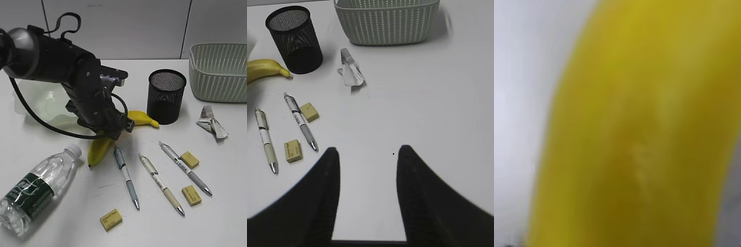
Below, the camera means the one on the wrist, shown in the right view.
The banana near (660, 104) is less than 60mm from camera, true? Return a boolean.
False

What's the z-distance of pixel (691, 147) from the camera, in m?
About 0.106m

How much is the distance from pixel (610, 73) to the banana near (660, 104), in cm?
About 1.0cm

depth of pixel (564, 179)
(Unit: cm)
About 10.4cm

